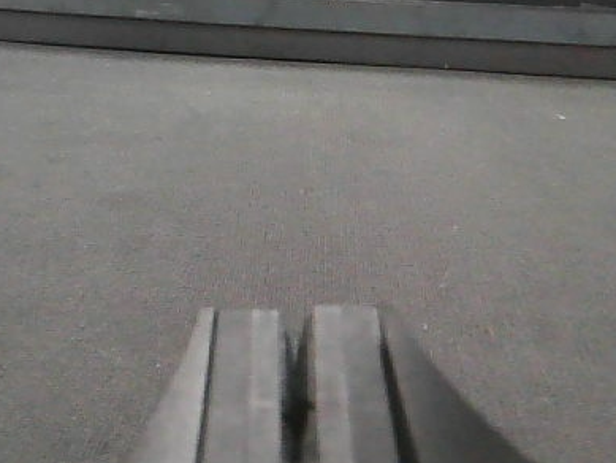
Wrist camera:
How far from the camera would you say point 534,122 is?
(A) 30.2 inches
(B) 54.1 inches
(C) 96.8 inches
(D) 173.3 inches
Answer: A
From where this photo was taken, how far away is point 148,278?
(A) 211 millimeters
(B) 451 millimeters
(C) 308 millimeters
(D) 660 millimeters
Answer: B
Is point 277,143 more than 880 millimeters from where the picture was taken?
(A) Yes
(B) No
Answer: B
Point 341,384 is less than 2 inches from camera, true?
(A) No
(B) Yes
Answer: A
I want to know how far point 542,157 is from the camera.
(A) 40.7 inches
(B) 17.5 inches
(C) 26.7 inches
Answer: C
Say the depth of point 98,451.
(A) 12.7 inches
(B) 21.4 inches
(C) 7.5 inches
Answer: A
